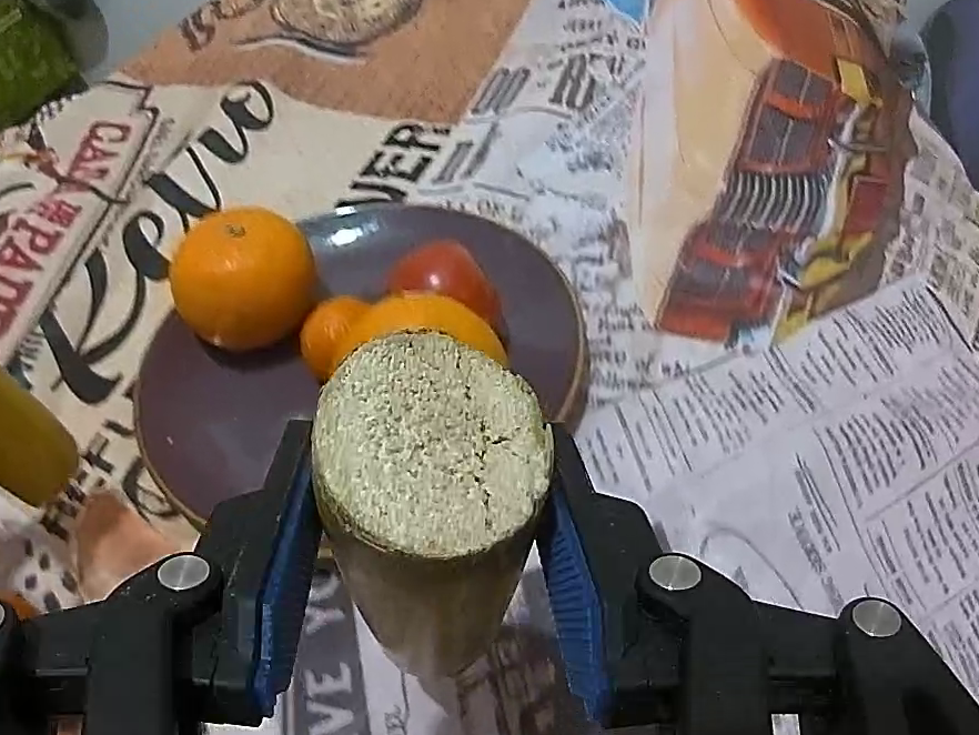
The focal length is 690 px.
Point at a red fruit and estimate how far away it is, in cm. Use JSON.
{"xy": [443, 265], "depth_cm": 27.1}
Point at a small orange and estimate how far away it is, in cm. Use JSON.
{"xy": [240, 270], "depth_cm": 28.5}
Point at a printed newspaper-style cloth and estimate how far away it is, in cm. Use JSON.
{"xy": [826, 381], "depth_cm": 24.4}
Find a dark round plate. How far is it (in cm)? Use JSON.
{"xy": [209, 411], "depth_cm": 29.1}
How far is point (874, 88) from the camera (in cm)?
39.2
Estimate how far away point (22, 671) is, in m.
0.060
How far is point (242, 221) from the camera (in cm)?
30.1
